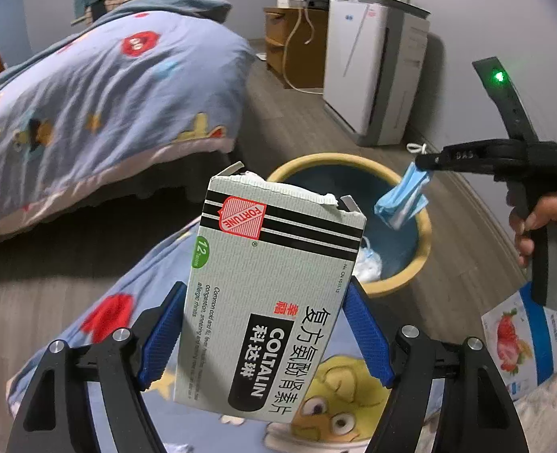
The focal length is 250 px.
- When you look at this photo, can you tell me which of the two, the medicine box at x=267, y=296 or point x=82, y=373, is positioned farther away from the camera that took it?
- The medicine box at x=267, y=296.
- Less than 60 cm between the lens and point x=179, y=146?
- Yes.
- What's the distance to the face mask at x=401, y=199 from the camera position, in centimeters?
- 25.0 cm.
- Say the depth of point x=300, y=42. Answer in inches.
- 41.3 in.
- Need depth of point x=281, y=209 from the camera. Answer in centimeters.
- 9.8 cm.
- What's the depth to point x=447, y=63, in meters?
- 0.591 m.
